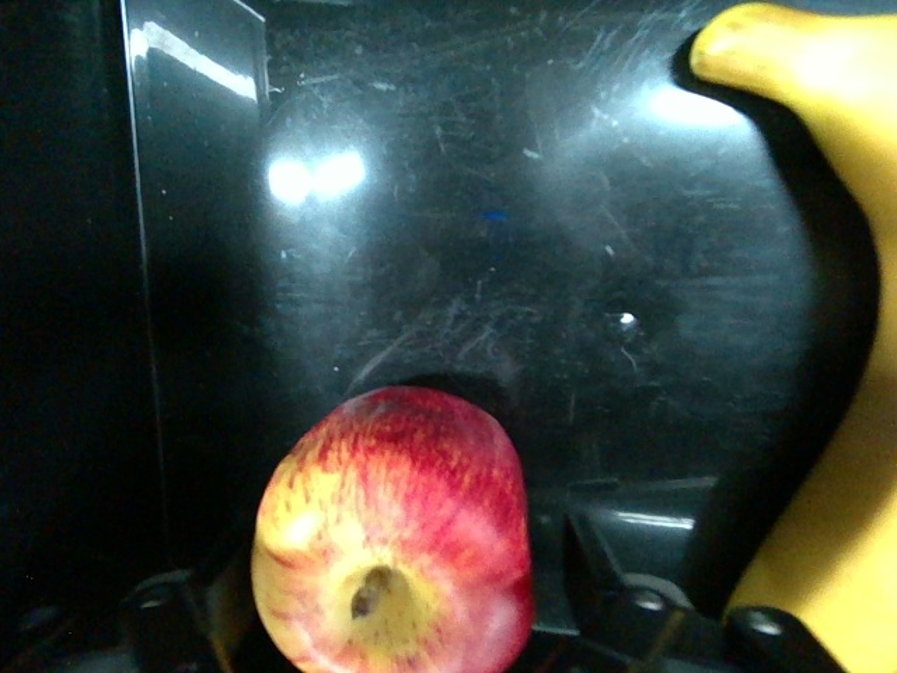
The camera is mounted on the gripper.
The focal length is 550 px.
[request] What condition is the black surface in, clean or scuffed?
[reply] It's scuffed, with visible scratches and marks.
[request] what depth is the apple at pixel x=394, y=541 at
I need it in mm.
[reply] 109
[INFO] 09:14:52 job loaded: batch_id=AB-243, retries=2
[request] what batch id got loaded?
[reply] The batch ID is AB-243.
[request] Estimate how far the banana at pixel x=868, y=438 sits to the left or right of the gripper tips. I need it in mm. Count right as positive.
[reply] 116
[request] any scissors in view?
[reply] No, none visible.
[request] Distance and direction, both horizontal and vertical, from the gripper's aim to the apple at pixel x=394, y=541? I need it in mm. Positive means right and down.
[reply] -1, -27
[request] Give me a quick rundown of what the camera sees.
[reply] A red and yellow apple sits near the gripper at the bottom, with a yellow banana along the right side, on a shiny, scratched black surface.
